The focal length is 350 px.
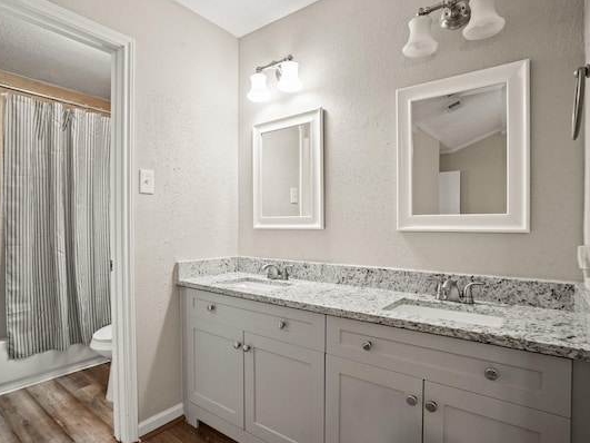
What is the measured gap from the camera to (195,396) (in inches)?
76.1

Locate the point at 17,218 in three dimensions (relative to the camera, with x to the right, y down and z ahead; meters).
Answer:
(-1.90, -0.02, 2.34)

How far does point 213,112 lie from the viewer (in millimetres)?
2229

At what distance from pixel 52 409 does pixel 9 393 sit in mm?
468

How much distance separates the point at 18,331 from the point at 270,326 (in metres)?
1.96

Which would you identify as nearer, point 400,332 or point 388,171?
point 400,332

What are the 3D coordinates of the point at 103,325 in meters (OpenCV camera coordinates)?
(-1.56, 0.84, 2.81)

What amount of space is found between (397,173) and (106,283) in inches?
96.8

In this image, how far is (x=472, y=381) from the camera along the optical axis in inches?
42.7

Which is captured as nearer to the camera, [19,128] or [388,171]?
[388,171]

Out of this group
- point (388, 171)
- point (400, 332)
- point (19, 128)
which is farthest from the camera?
point (19, 128)

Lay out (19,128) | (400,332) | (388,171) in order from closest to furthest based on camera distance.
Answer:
1. (400,332)
2. (388,171)
3. (19,128)

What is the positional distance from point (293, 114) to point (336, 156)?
408mm

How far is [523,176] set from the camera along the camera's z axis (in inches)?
55.8

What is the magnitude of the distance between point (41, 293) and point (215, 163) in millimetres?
1586

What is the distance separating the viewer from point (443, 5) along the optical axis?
148cm

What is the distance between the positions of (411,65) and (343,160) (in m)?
0.57

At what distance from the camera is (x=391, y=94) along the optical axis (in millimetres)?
1746

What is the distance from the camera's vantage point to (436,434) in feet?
3.75

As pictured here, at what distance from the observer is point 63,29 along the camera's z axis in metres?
1.54

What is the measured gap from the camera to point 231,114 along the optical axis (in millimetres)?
2351

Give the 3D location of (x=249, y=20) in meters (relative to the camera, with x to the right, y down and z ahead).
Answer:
(-0.29, -1.27, 2.18)

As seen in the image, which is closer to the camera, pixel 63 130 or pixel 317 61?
pixel 317 61
